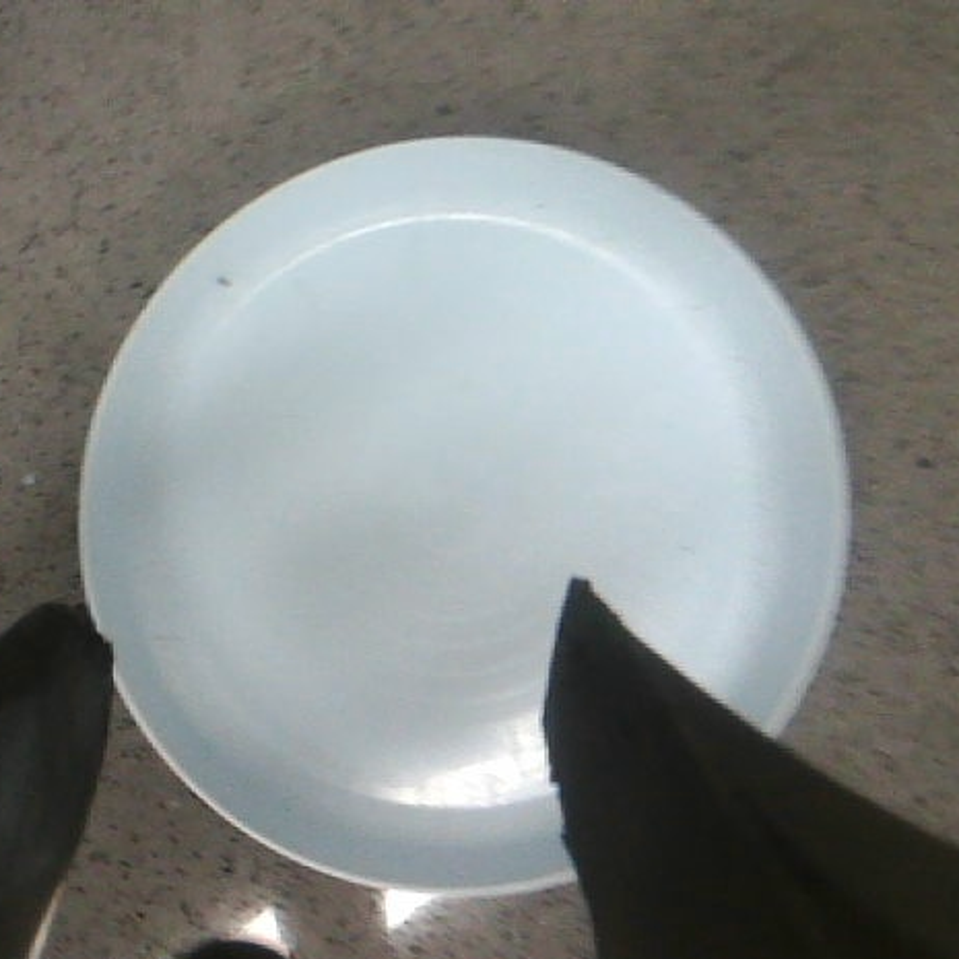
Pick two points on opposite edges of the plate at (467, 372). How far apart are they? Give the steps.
True span ~ 18.8 cm
Opposite edges: (144, 729), (770, 284)
Span in the image = sqrt((770 - 144)**2 + (729 - 284)**2) = 768 px
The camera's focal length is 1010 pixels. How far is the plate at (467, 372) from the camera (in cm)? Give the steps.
Distance from the camera = focal length * true span / span in the image = 1010 * 18.8 / 768 = 24.7 cm
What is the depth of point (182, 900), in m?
0.25
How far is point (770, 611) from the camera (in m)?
0.25
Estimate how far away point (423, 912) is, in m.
0.25
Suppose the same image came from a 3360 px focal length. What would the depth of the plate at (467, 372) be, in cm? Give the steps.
Distance from the camera = focal length * true span / span in the image = 3360 * 18.8 / 768 = 82.2 cm
